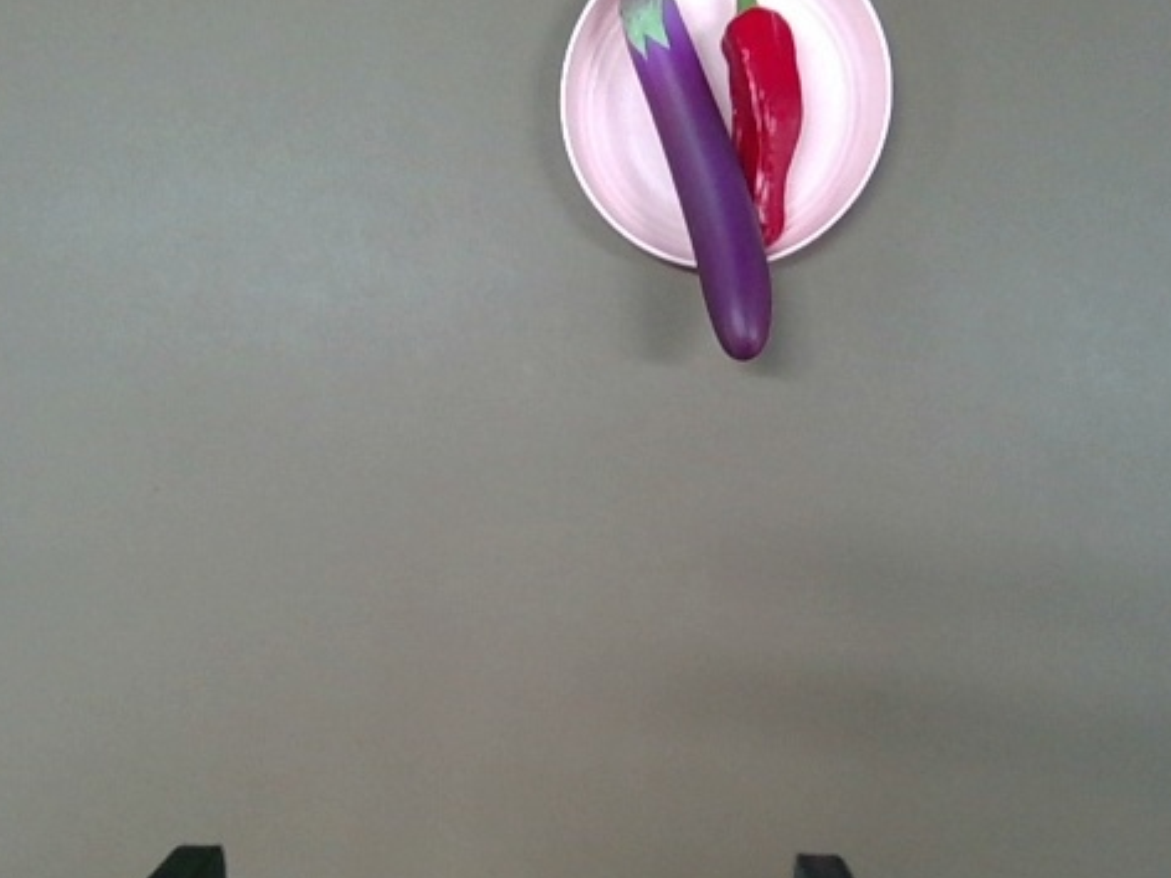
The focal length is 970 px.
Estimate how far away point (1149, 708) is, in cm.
65.2
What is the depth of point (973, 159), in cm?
59.9
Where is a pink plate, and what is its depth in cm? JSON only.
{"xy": [844, 93], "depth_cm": 58.3}
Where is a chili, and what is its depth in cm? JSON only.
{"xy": [762, 102], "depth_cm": 56.1}
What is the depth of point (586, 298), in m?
0.623
